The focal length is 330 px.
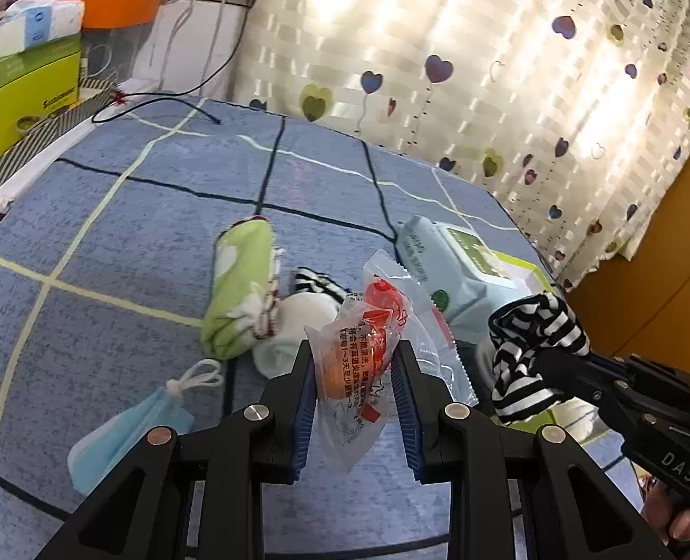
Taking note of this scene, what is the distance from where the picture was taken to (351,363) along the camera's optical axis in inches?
4.14

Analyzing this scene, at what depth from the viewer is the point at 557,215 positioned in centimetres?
89.1

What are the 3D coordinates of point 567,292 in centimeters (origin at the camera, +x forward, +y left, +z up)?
(100.9, -83.3, -5.6)

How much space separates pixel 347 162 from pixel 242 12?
417mm

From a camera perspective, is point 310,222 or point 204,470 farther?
point 310,222

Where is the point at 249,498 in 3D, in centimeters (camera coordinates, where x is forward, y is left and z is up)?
(5.3, 1.9, -4.4)

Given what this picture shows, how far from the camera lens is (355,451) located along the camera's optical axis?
0.378 feet

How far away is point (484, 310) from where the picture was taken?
0.268m

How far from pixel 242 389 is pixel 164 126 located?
1.304ft

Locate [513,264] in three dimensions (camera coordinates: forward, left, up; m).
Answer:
(0.437, -0.251, 0.022)

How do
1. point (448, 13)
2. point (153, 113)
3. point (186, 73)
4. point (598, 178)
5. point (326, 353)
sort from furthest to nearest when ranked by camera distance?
1. point (598, 178)
2. point (186, 73)
3. point (448, 13)
4. point (153, 113)
5. point (326, 353)

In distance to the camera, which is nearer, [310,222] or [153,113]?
[310,222]

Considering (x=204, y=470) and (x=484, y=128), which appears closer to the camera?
(x=204, y=470)

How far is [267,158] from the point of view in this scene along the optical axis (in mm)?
412

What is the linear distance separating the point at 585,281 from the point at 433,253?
1026 millimetres

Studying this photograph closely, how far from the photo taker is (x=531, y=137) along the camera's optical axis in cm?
64.3

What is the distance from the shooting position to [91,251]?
0.692 feet

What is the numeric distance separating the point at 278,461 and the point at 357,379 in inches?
1.75

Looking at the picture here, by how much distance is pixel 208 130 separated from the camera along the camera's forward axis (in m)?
0.413

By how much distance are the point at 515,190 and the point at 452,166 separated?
252mm

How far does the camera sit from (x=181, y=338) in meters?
0.203

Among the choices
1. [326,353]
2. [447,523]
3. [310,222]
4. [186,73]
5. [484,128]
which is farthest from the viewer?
[484,128]

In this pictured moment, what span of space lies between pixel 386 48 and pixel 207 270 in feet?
1.757
